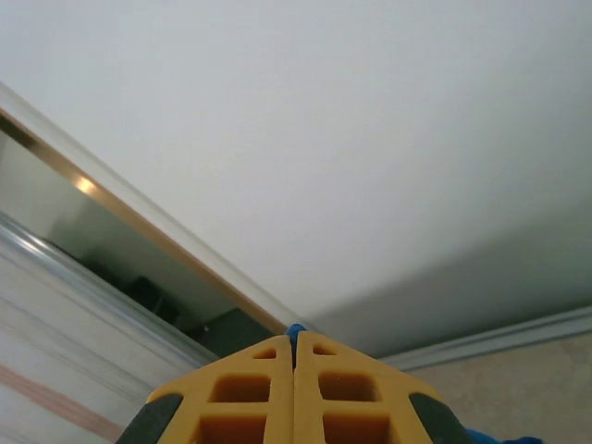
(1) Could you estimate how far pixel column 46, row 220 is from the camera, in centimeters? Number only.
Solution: 349.1
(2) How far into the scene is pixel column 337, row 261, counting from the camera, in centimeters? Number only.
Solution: 74.5
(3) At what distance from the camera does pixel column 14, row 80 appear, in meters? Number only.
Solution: 0.651
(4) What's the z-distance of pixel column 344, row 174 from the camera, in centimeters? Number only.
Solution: 60.1
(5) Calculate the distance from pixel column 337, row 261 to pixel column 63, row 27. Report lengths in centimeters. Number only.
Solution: 61.5
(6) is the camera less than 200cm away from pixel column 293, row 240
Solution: yes
